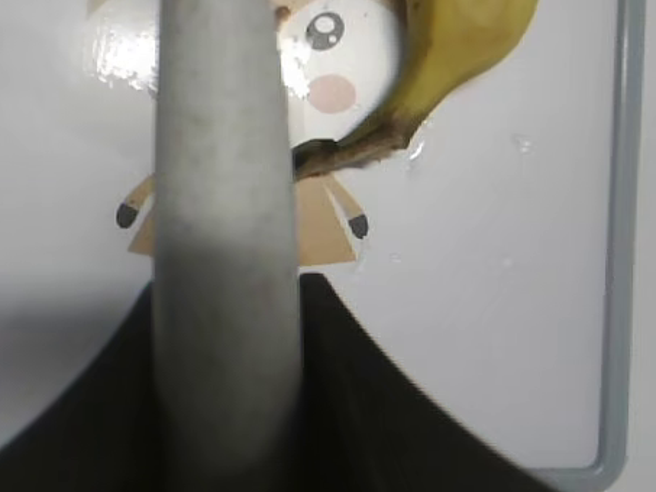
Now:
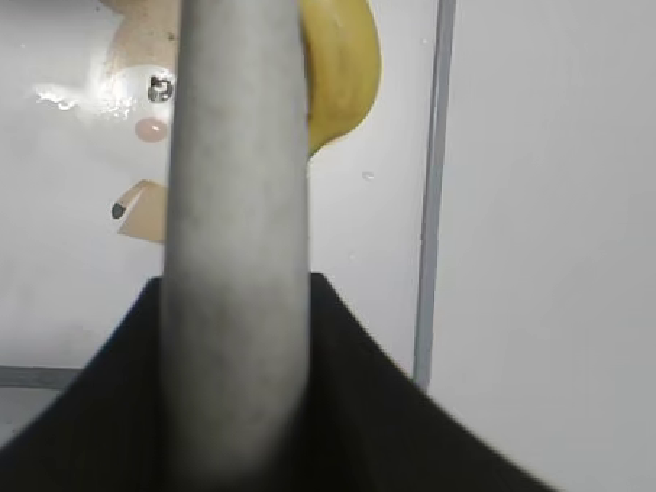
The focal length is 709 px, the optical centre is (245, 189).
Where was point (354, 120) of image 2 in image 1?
[503, 45]
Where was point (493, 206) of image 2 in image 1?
out of view
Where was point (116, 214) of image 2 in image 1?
[124, 222]
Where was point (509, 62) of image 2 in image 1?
out of view
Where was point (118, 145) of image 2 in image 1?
[121, 111]
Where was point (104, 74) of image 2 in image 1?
[93, 0]
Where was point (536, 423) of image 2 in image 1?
out of view
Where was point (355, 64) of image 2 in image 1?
out of view
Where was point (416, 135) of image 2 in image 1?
[598, 67]
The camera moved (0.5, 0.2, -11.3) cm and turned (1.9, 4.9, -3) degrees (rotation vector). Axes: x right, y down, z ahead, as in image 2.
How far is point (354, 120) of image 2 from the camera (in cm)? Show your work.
In image 1: (503, 45)
Lens distortion: small
With the camera's turn undone = (503, 45) rotated by (-1.9, -4.9, 3) degrees = (441, 85)
Parallax in x = 441 - 354 = 87 px
Pixels from centre = 441 - 245 = 196 px
Depth = (focal length * move right - pixels from centre * move ahead) / parallax = (709 * 0.5 - 196 * (-11.3)) / 87 = (354.5 - (-2214.8)) / 87 = 2569.3 / 87 = 29.5 cm
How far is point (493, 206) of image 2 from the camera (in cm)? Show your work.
In image 1: out of view, so can't triangulate
Depth ≈ 33.1 cm
